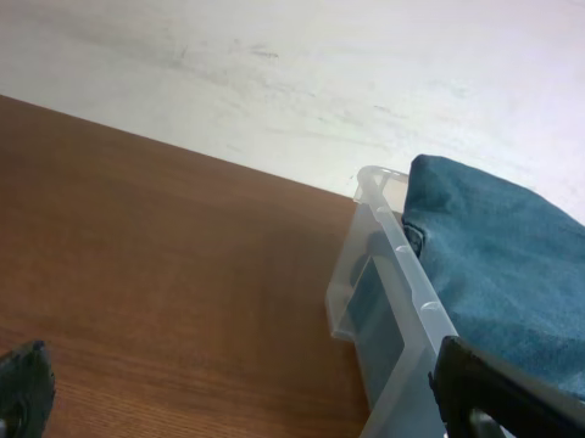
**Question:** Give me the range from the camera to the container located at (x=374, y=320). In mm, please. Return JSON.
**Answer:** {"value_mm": 313}

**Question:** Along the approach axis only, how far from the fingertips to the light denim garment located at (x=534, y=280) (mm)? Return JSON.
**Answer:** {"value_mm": 164}

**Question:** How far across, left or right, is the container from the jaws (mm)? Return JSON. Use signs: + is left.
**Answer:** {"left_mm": -101}

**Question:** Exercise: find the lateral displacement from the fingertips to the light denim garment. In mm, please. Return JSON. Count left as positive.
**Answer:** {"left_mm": -207}

